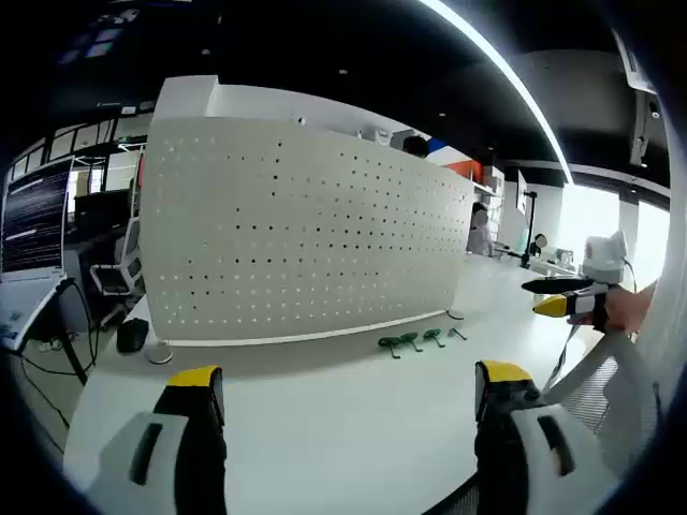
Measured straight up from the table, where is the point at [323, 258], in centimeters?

Its height is 15.8 cm.

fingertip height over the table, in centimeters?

The tips are 16.8 cm up.

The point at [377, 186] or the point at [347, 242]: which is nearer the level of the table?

The point at [347, 242] is lower.

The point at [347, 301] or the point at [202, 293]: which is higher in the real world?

It's the point at [202, 293].

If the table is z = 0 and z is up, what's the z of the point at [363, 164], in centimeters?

It's 32.7 cm up.

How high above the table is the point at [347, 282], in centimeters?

It's 11.2 cm up.

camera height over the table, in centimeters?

The camera is at 24.6 cm.

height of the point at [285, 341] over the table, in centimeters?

Its height is 0.0 cm.

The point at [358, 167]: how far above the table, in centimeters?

Its height is 32.0 cm.

